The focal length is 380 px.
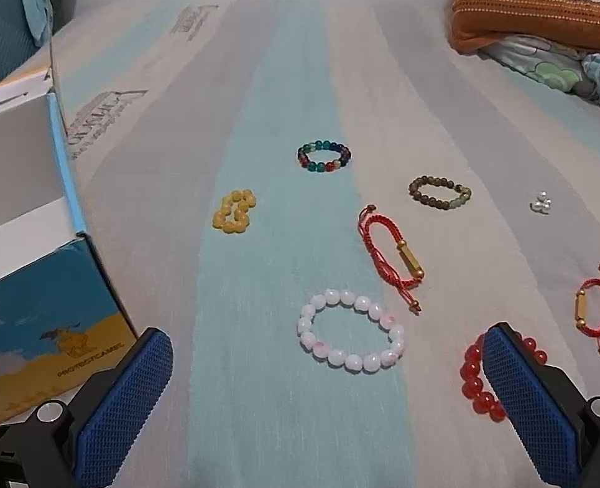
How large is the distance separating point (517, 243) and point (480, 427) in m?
0.20

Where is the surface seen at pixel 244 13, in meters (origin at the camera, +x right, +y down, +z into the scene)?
(-0.169, -0.649, 0.939)

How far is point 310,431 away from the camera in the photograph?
0.22 m

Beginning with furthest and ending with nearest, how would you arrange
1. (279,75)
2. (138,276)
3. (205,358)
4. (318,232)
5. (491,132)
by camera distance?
1. (279,75)
2. (491,132)
3. (318,232)
4. (138,276)
5. (205,358)

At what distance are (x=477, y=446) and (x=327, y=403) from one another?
103 millimetres

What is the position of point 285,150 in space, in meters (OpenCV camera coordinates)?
(-0.017, -0.109, 0.437)

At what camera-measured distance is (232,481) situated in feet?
0.64

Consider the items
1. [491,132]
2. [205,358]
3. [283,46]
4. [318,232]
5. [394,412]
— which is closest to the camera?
[394,412]

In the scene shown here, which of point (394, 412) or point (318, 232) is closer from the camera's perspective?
point (394, 412)

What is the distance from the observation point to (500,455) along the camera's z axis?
19.6cm

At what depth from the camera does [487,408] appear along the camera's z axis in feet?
0.72

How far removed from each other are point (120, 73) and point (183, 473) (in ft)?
2.41

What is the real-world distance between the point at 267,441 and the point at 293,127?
1.260 feet

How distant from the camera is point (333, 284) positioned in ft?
0.97

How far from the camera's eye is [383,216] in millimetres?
342

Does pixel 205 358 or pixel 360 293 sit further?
pixel 360 293

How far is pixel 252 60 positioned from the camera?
696mm

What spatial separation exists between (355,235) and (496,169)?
9.10 inches

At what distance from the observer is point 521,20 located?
69.0cm

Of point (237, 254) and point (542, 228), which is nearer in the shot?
point (237, 254)

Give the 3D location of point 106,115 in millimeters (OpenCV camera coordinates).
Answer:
(-307, -196, 520)

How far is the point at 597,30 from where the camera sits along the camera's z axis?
1.910ft

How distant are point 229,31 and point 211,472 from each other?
94.2 centimetres
